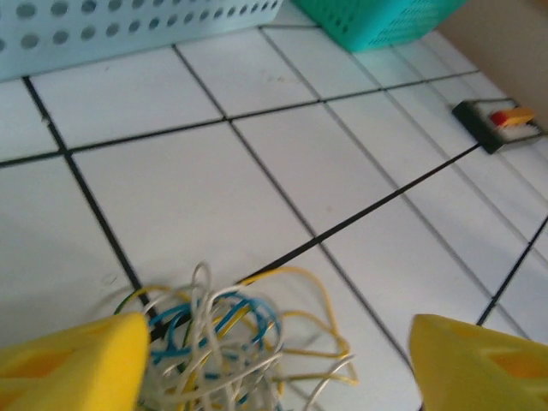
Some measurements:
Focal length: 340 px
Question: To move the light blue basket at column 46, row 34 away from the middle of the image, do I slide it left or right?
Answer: Left.

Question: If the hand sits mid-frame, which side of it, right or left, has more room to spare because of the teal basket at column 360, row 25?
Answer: Left.

